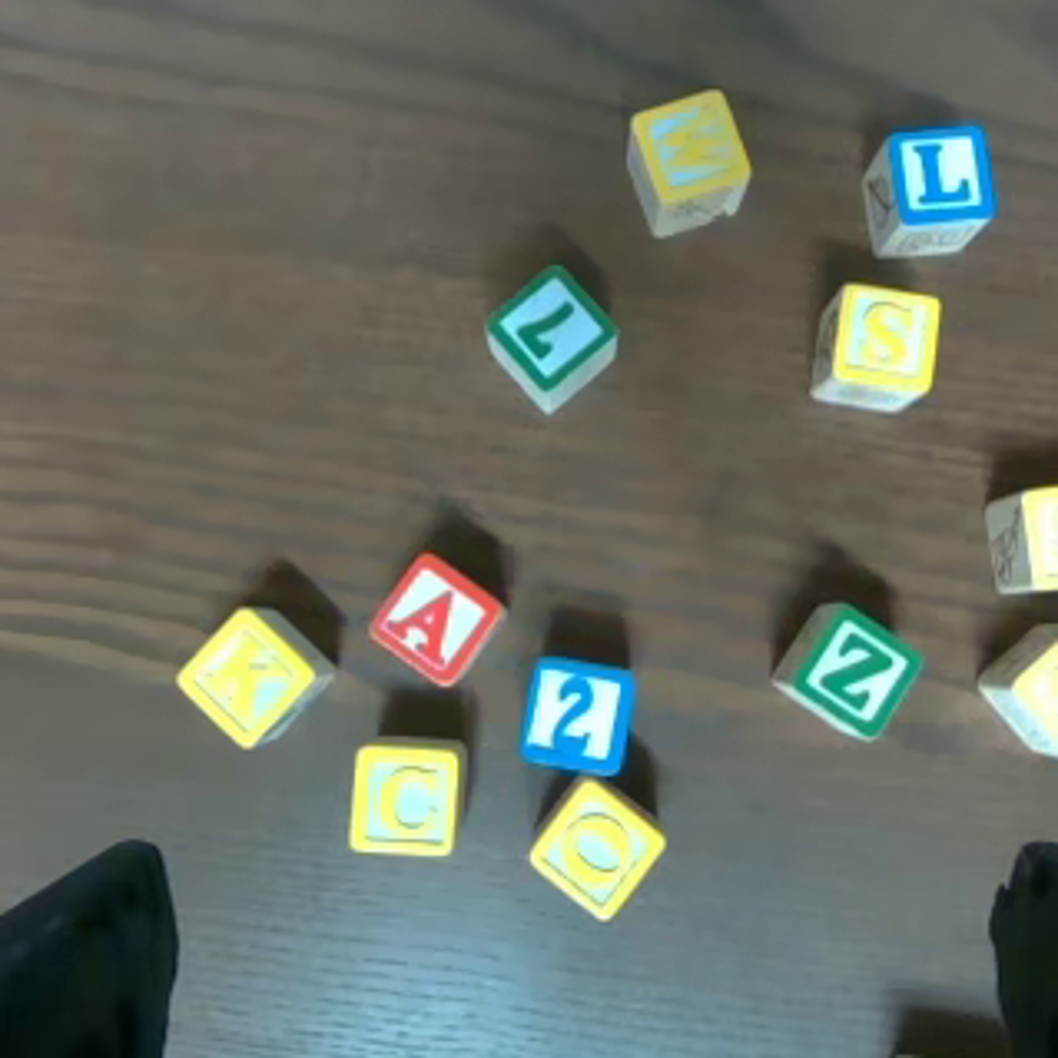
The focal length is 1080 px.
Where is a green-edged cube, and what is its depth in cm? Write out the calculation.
Location: (548, 330)
Edges: (515, 295), (589, 381)
Size in pixels = √((589 - 515)² + (381 - 295)²) = 113 px
Physical size ≈ 3.4 cm
Depth = focal length × physical size / size in pixels = 1080 × 3.4 / 113 = 32.5 cm
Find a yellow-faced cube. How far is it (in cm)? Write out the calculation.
Location: (601, 840)
Edges: (551, 813), (642, 881)
Size in pixels = √((642 - 551)² + (881 - 813)²) = 114 px
Physical size ≈ 3.2 cm
Depth = focal length × physical size / size in pixels = 1080 × 3.2 / 114 = 30.3 cm
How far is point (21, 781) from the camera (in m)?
0.339
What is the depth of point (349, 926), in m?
0.335
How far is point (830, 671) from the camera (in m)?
0.314
